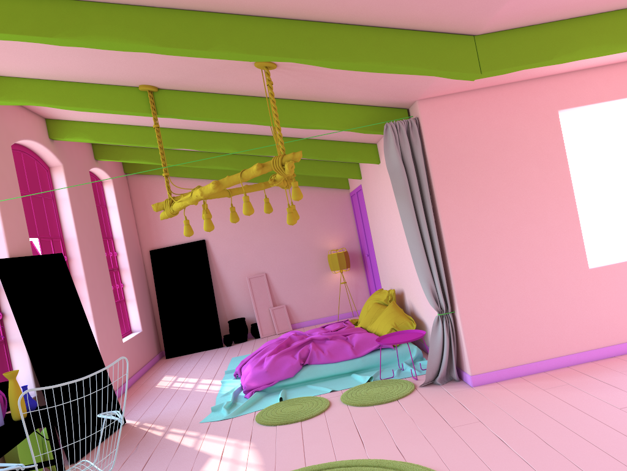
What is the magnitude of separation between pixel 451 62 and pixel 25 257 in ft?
16.0

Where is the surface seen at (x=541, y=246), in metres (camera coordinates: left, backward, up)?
(-2.32, -5.51, -0.05)

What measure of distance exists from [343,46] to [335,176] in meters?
5.88

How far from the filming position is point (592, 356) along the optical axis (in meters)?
5.52

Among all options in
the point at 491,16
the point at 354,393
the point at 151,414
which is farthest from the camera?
the point at 151,414

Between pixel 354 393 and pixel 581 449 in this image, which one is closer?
pixel 581 449

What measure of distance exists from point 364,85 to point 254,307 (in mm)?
6851

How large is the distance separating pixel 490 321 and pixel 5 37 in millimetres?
4782

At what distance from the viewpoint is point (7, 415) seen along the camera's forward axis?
15.0ft

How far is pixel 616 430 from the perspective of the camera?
3906 mm

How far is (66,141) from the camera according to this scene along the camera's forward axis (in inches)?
322

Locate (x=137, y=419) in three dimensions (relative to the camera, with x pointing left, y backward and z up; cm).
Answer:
(219, -675, -220)

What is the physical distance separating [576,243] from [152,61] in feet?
14.6

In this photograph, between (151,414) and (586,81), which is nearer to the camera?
(586,81)

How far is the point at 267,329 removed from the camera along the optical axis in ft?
36.4

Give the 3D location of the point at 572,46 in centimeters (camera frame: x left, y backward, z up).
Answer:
(-181, -380, 137)

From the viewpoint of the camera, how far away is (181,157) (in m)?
9.43

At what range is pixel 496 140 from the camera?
18.0ft

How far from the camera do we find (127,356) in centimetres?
904

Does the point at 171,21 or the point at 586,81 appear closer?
the point at 171,21

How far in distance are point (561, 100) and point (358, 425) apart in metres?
3.81

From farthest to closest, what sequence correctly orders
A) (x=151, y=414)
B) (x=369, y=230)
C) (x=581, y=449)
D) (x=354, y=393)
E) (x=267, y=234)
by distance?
(x=267, y=234) → (x=369, y=230) → (x=151, y=414) → (x=354, y=393) → (x=581, y=449)

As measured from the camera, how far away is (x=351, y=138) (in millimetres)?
7507
